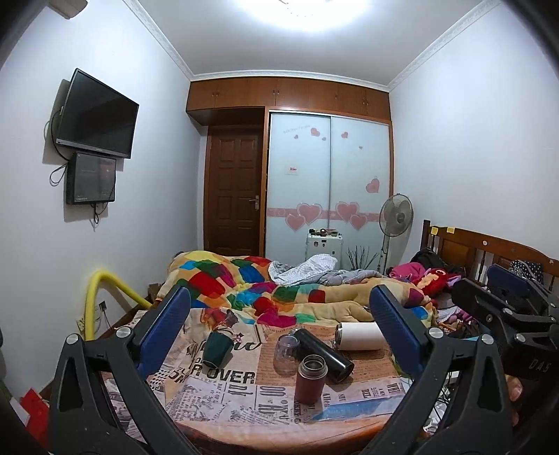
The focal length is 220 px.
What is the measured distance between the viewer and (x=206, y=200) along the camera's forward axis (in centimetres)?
304.0

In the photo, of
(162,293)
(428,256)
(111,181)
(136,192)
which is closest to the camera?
(162,293)

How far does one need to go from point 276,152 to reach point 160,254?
1.697 m

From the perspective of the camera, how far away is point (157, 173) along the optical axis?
183.4 centimetres

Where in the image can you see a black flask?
[323, 354]

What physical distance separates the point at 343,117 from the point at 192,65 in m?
1.953

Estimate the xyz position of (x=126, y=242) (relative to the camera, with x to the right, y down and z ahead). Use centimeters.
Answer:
(-123.0, 13.2, 139.7)

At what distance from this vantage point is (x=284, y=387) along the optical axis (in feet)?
1.330

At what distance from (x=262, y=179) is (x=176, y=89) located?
4.955 feet

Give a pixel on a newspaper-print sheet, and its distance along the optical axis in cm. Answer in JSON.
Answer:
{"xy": [224, 382], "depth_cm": 40.9}

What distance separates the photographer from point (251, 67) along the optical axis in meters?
2.063

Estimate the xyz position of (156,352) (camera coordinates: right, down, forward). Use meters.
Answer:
(-0.057, 0.058, 0.073)

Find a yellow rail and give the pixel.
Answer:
[91,297]

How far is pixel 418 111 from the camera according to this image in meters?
1.630

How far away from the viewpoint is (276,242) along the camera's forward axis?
8.144 feet

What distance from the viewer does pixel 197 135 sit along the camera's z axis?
9.097 feet

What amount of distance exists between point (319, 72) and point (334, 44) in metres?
0.630

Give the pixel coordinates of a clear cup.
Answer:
(286, 354)

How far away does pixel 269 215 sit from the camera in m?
2.456

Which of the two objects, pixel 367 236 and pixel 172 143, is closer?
pixel 172 143

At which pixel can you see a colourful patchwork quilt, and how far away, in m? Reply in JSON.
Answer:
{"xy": [245, 287], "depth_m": 1.144}

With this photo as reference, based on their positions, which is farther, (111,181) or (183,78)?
(183,78)

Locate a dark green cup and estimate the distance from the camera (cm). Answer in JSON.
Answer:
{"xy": [217, 349], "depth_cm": 46.3}
